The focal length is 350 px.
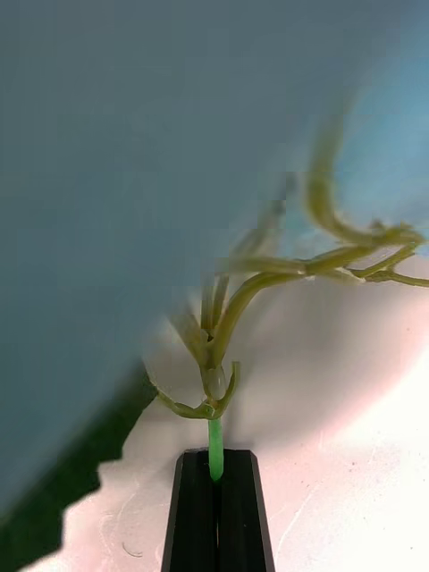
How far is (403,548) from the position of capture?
0.402 feet

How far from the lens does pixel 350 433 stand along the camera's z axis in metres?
0.105

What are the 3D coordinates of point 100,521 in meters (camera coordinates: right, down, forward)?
(-0.032, 0.069, 0.103)

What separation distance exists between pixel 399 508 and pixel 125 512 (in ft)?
0.297

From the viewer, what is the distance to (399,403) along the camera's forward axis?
10.5 centimetres

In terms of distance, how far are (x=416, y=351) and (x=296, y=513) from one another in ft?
0.208

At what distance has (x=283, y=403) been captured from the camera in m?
0.100

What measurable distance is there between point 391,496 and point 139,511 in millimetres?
82

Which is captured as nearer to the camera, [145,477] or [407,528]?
[145,477]

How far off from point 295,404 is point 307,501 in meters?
0.037

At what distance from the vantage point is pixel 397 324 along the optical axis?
98 mm

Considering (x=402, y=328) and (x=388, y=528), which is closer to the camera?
(x=402, y=328)

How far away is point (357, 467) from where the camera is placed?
11.0cm

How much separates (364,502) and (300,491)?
0.079 ft

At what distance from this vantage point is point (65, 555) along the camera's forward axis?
10.4 cm

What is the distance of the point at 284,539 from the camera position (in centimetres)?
11.4

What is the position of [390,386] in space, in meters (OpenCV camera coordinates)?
(0.053, 0.029, 0.103)

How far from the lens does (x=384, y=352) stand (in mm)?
100

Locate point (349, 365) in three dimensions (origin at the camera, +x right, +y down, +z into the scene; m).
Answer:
(0.040, 0.022, 0.099)

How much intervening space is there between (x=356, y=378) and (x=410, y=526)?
0.218 feet
